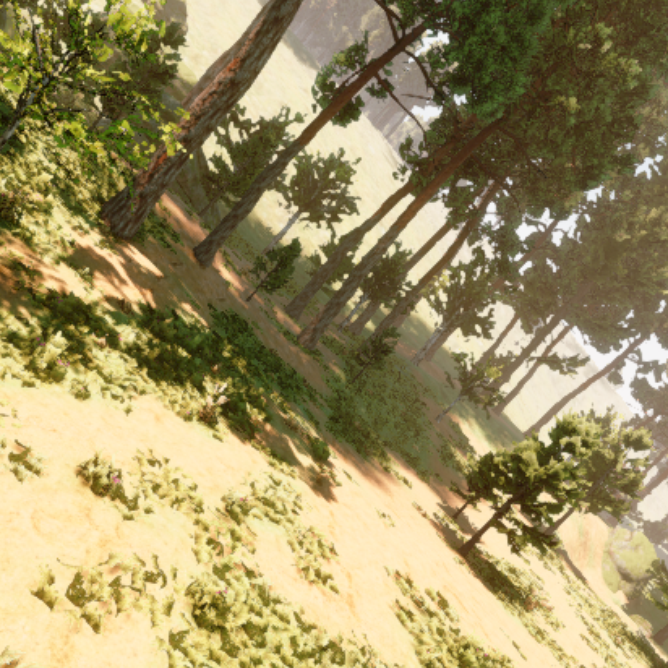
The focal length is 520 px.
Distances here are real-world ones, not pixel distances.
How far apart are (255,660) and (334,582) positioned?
3.24 m

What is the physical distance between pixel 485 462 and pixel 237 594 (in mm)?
13421

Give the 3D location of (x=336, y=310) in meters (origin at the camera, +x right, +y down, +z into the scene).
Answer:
(-0.03, -1.23, 26.49)

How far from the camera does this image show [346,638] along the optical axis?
7.86m

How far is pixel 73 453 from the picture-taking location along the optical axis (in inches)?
278

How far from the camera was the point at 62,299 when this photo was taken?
387 inches

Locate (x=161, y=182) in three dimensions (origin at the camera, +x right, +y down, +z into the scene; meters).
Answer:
(-5.27, -4.60, 15.06)

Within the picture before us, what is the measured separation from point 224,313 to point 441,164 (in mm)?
17372

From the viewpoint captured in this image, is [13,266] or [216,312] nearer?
[13,266]

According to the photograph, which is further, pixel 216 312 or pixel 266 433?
pixel 216 312

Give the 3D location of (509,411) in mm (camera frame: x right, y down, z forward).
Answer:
(20403, 9036, 64773)

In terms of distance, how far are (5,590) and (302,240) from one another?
43.7 m

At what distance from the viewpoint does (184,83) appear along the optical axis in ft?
130

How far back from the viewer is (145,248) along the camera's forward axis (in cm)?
1606

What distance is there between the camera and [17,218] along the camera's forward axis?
11.0 metres

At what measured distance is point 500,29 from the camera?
19155 mm

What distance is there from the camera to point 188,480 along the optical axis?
8583 mm

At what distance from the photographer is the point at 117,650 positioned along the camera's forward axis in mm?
4942

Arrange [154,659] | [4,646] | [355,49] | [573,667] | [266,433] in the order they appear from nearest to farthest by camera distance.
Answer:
1. [4,646]
2. [154,659]
3. [266,433]
4. [573,667]
5. [355,49]

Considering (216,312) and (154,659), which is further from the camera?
(216,312)

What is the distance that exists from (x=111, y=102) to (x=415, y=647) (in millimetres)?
20086

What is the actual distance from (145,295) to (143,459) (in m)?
6.68

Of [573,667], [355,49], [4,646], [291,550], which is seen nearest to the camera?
[4,646]
